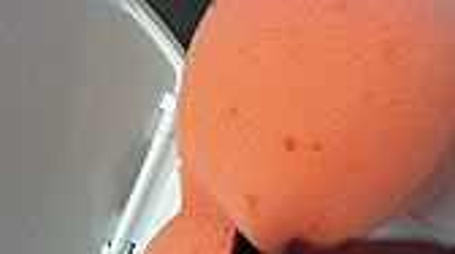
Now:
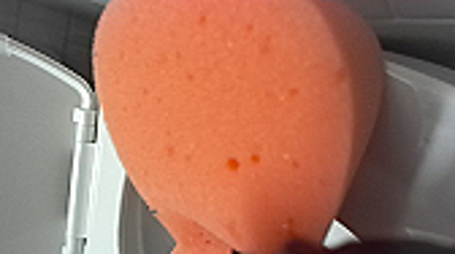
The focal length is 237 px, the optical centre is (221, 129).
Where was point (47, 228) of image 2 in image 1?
[98, 220]
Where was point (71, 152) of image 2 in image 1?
[149, 143]
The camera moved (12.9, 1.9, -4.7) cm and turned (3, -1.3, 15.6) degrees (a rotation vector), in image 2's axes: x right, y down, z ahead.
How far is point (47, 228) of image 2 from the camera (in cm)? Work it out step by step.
Match in image 1: (98, 220)
Lens distortion: small
Corrected for the turn = (98, 220) rotated by (-3, 1.3, -15.6) degrees = (133, 263)
Parallax in x = 133 − 47 = 86 px
Pixels from centre = 133 − 221 = -88 px
Depth = (focal length × move right − pixels from centre × move ahead) ÷ parallax = (237 × 12.9 − (-88) × (-4.7)) ÷ 86 = (3057.3 − 413.6) ÷ 86 = 2643.7 ÷ 86 = 30.7 cm
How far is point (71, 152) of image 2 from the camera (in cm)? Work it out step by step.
Match in image 1: (149, 143)
Lens distortion: small
Corrected for the turn = (149, 143) rotated by (-3, 1.3, -15.6) degrees = (162, 173)
Parallax in x = 162 − 71 = 91 px
Pixels from centre = 162 − 221 = -59 px
Depth = (focal length × move right − pixels from centre × move ahead) ÷ parallax = (237 × 12.9 − (-59) × (-4.7)) ÷ 91 = (3057.3 − 277.3) ÷ 91 = 2780 ÷ 91 = 30.5 cm
